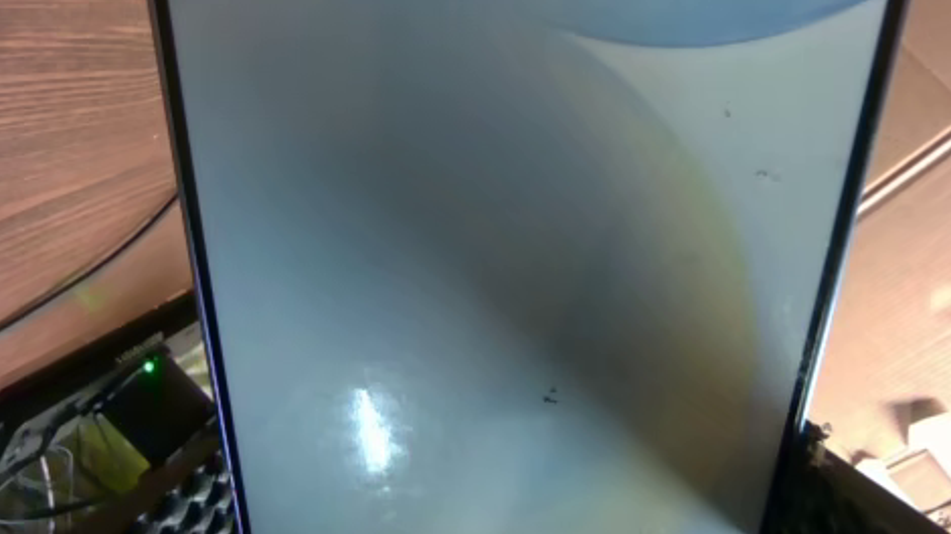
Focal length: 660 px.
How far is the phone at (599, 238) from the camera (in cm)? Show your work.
Real size ≈ 7.4 cm
Opposite edges: (193, 238), (844, 238)
Size in pixels = 844 − 193 = 651 px
Depth = focal length × real size / size in pixels = 660 × 7.4 / 651 = 7.5 cm
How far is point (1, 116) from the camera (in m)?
0.239
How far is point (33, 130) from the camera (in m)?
0.258
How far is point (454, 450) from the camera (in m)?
0.086
